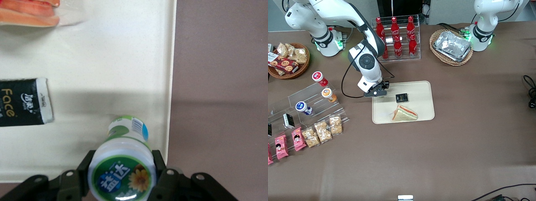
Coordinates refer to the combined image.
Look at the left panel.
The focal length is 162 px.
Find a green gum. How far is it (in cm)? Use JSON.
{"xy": [122, 168], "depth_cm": 12.3}
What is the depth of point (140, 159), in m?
0.122
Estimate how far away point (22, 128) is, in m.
0.213
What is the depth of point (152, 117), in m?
0.214
